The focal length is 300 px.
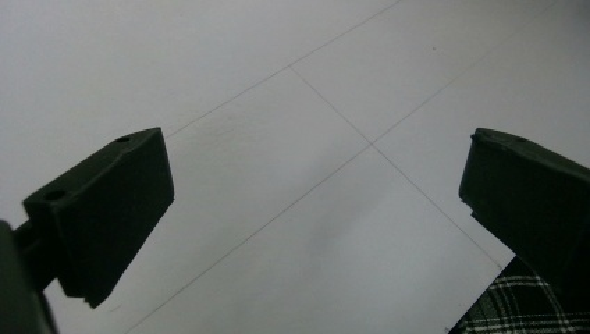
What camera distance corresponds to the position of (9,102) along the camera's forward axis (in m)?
0.221

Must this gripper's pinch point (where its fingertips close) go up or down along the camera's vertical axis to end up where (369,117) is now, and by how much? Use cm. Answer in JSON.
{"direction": "up", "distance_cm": 3.2}

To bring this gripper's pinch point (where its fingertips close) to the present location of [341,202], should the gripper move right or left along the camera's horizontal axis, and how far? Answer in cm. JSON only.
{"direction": "right", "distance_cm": 2.5}

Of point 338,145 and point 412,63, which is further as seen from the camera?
point 412,63

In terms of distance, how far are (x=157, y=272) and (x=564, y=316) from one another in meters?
0.224

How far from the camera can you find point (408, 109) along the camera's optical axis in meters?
0.225

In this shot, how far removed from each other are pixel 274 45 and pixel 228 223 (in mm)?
154

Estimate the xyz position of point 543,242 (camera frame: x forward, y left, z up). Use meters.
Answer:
(0.062, -0.052, -0.016)

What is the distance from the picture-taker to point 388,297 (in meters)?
0.168

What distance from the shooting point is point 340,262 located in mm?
176

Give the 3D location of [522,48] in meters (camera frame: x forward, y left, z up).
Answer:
(0.256, -0.194, 0.102)

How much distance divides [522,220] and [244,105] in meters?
0.190

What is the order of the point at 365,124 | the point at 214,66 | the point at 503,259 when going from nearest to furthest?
the point at 503,259 < the point at 365,124 < the point at 214,66

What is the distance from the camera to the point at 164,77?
235 mm

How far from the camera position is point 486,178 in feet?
0.248

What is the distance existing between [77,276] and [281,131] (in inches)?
6.51

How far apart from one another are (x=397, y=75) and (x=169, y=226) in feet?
0.655

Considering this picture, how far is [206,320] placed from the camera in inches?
6.35

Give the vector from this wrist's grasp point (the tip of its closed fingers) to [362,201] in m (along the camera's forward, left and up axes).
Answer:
(0.085, -0.038, -0.026)

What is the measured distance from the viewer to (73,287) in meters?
0.062

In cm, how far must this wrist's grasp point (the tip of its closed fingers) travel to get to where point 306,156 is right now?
9.9

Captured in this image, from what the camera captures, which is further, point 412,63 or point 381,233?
point 412,63

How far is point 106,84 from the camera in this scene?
0.758 ft

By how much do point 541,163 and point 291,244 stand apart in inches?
5.45

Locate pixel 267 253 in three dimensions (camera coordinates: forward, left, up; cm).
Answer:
(17.8, 1.6, -5.1)

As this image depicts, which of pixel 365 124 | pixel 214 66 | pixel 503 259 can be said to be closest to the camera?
pixel 503 259

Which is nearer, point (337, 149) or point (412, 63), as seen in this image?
point (337, 149)
